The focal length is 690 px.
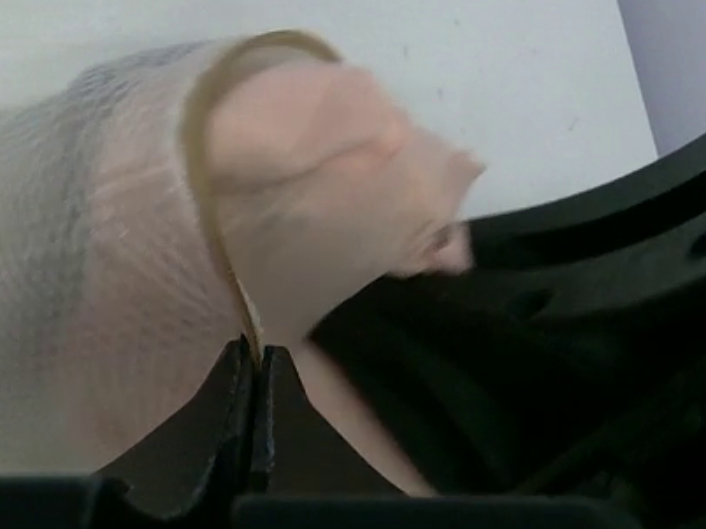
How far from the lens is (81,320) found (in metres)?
0.16

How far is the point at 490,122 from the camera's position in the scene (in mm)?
492

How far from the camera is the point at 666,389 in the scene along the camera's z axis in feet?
0.37

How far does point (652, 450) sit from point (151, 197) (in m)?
0.10

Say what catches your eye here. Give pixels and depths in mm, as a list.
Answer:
- laundry bag (28, 306): 165 mm

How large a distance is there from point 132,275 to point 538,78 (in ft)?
1.50

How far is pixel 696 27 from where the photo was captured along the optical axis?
24.93 inches

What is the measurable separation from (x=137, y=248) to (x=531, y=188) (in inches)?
16.24

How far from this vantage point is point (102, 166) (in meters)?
0.14

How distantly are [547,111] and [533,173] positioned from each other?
0.06 metres

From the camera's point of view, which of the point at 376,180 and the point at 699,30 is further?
the point at 699,30

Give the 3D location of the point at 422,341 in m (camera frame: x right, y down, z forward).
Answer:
(0.015, 0.017, 0.150)

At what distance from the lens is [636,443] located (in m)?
0.12

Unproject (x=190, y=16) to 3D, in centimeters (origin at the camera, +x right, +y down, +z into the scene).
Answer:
(-8.3, -12.6, 34.6)

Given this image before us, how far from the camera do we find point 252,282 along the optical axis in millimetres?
144

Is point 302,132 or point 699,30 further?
point 699,30

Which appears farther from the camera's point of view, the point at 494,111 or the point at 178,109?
the point at 494,111

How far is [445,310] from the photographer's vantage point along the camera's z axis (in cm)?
14.0
